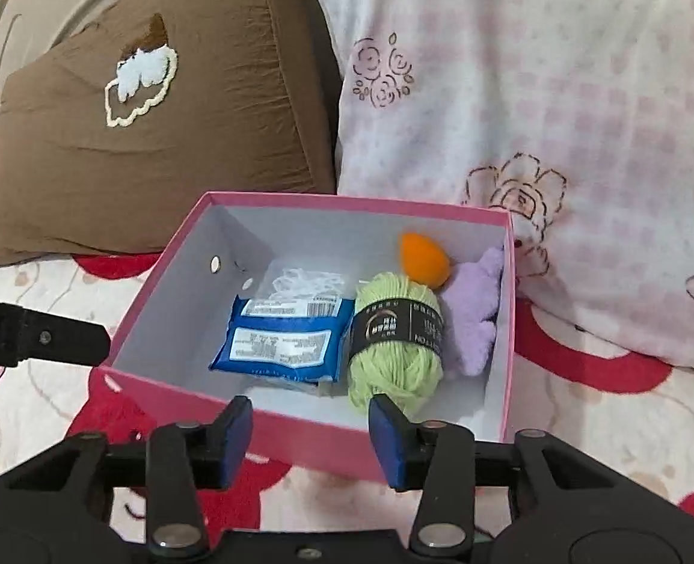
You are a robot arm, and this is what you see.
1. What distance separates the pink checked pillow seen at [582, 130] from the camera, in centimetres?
33.2 centimetres
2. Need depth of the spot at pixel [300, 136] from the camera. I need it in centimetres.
44.0 centimetres
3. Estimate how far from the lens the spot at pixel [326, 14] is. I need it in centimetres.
40.3 centimetres
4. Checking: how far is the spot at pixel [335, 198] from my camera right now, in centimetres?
38.0 centimetres
